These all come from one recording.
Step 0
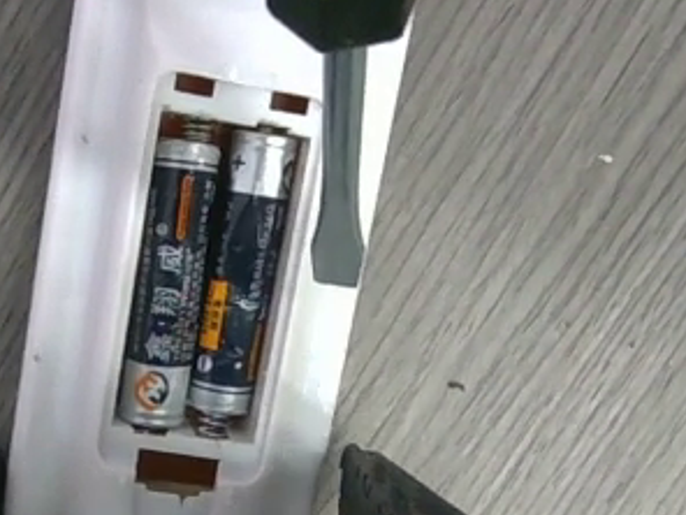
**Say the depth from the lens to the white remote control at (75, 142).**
roughly 12.7 cm

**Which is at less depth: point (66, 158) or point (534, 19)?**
point (66, 158)

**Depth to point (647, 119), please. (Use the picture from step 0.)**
roughly 16.7 cm

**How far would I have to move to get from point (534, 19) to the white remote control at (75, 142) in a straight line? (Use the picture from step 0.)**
roughly 7.9 cm

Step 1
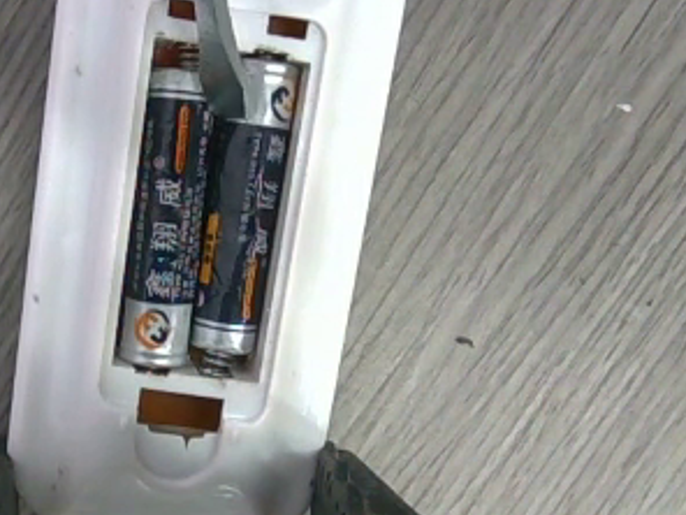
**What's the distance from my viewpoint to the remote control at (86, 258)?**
roughly 12.6 cm

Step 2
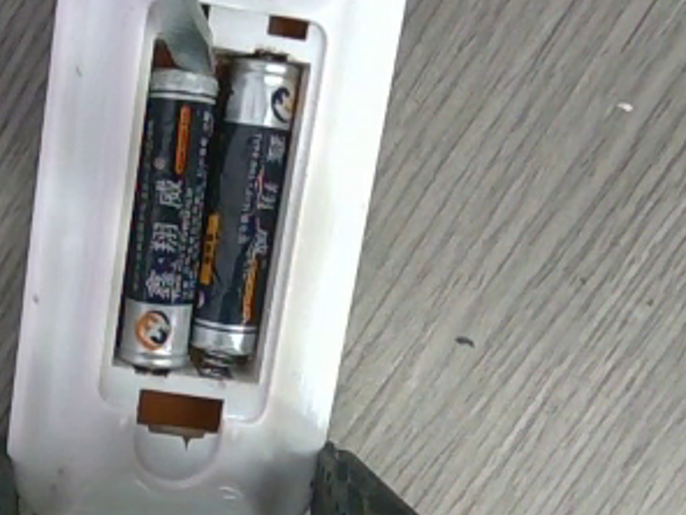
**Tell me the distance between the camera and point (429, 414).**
roughly 15.9 cm

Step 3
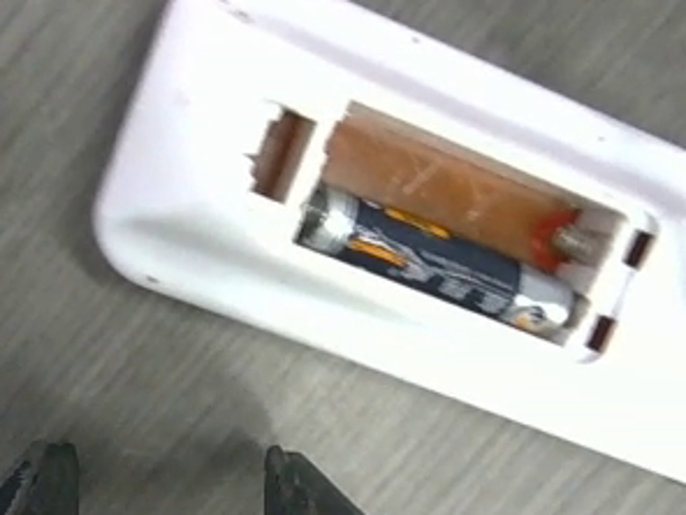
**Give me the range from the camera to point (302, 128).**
roughly 13.3 cm

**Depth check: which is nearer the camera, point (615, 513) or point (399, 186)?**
point (399, 186)

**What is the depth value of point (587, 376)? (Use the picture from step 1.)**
roughly 16.5 cm

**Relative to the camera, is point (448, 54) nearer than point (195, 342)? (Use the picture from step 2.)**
no

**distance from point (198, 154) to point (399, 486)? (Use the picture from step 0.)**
roughly 5.3 cm

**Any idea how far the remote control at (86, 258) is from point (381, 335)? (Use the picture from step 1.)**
roughly 5.3 cm

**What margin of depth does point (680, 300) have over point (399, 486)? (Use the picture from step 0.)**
roughly 5.3 cm

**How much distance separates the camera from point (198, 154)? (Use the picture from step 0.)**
roughly 12.8 cm

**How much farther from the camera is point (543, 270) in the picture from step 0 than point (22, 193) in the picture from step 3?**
2.6 cm

